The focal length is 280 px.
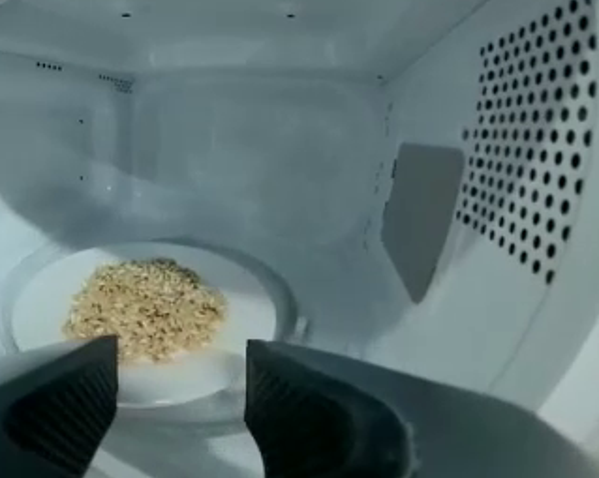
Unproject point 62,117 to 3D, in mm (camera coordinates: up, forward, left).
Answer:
(116, 186, 214)

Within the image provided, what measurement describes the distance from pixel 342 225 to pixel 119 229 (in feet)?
0.825

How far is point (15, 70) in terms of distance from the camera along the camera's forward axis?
0.117m

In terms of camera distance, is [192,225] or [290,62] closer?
[290,62]

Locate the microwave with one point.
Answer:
[522,162]

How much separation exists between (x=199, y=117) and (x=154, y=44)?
102 millimetres

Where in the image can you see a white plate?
(32,312)

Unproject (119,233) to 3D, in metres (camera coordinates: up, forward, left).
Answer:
(0.003, 0.274, 0.199)

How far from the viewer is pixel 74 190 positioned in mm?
231

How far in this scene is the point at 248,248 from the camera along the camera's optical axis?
299 millimetres

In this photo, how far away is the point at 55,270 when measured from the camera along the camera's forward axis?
6.56 inches

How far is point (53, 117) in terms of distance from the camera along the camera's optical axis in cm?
17.4

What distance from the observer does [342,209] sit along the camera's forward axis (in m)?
0.302

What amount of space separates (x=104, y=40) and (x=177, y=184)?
187 millimetres

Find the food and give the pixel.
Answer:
(145, 300)

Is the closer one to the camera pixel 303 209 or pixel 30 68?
pixel 30 68

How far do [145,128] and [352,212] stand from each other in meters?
0.254

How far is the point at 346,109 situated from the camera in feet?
0.867

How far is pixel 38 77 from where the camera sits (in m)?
0.140

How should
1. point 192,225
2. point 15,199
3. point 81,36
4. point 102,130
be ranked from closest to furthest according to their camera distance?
1. point 81,36
2. point 15,199
3. point 102,130
4. point 192,225
